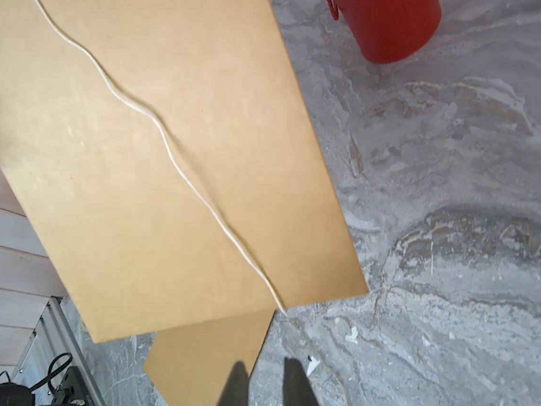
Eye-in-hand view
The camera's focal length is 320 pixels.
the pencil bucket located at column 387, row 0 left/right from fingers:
Right 112 mm.
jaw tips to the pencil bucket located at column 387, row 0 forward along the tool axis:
294 mm.
